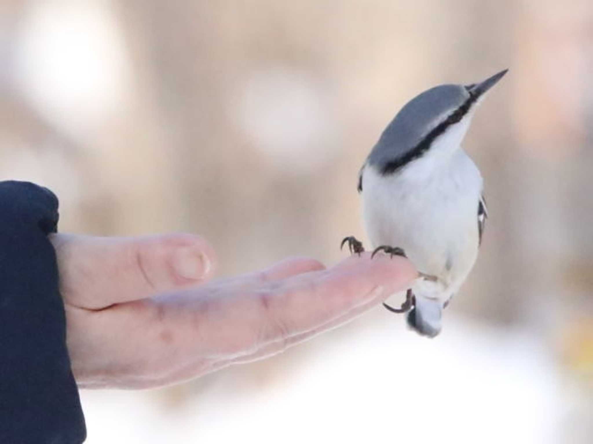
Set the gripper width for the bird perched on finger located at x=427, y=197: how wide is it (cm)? The estimated width of the bird perched on finger located at x=427, y=197 is 5.7 centimetres.
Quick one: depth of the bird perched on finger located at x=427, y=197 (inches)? In camera coordinates, the bird perched on finger located at x=427, y=197 has a depth of 22.1 inches.
